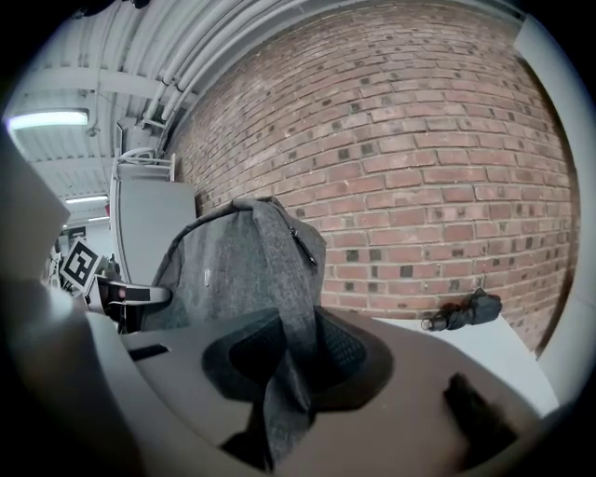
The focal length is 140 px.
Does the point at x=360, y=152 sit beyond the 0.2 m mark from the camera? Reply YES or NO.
YES.

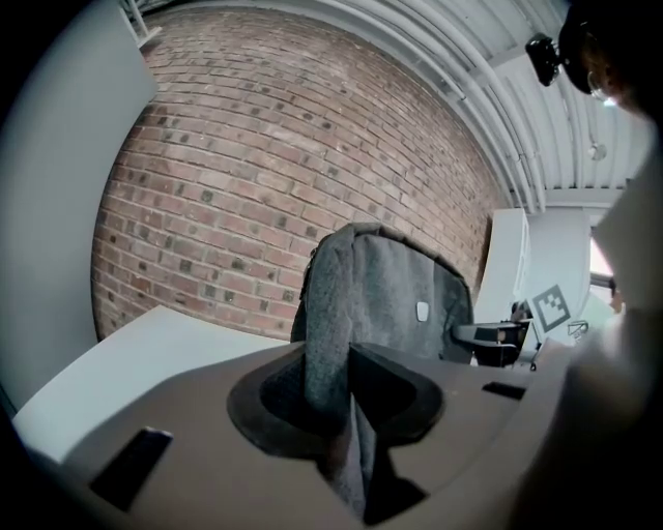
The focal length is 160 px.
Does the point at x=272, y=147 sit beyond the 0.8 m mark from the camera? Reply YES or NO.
NO.

